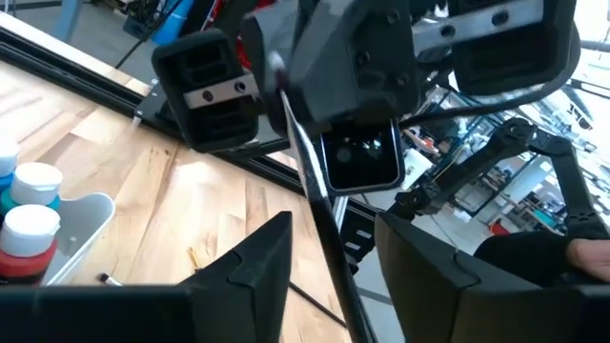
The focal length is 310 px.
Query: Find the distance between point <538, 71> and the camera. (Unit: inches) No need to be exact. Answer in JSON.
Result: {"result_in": 5}
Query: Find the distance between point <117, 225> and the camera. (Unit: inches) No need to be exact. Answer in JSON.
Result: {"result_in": 14}
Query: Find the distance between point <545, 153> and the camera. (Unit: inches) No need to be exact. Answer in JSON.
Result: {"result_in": 27}
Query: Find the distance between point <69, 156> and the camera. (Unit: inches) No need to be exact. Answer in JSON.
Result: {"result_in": 16}
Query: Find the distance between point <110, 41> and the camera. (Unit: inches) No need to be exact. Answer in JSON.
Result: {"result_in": 113}
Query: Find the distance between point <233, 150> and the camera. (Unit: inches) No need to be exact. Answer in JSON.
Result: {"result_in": 25}
